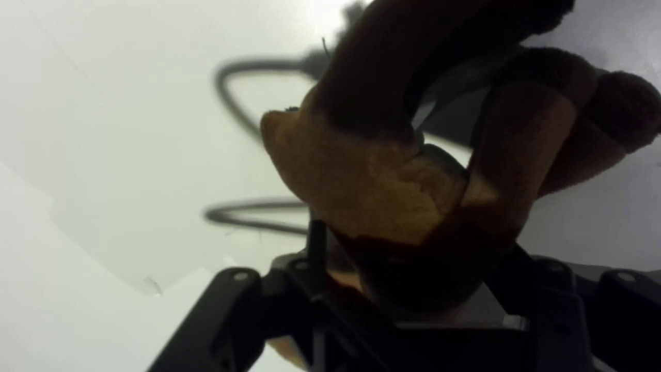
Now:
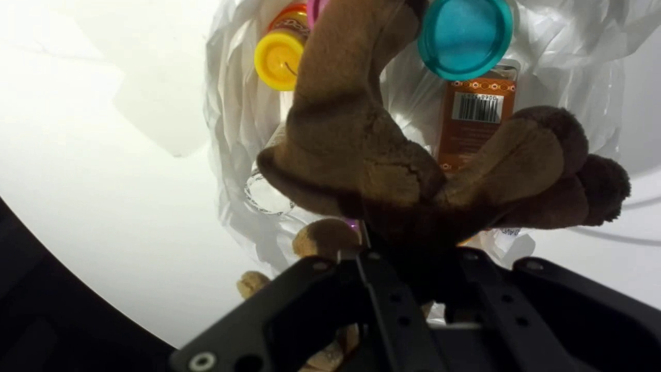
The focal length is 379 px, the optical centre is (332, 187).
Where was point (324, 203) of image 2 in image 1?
moved
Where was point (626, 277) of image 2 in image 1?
out of view
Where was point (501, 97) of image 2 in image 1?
out of view
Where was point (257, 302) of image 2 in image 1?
on the gripper
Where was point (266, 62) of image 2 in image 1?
out of view
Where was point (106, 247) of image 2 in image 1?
out of view
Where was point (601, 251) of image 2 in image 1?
out of view
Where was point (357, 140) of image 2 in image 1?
moved
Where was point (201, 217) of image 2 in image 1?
out of view
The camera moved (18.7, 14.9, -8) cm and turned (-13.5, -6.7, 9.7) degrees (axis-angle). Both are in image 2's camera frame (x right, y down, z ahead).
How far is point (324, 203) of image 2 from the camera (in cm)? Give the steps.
In image 1: it moved, so can't triangulate
Depth ≈ 14.8 cm
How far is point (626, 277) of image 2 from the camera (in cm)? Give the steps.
In image 1: out of view, so can't triangulate
Depth ≈ 36.1 cm
